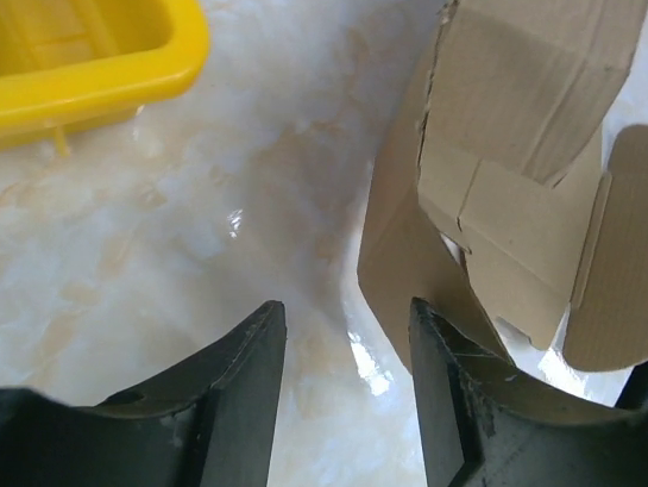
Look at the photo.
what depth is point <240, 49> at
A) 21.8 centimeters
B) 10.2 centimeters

A)

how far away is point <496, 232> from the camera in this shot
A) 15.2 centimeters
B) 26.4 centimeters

B)

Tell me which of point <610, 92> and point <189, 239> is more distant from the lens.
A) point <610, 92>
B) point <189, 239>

B)

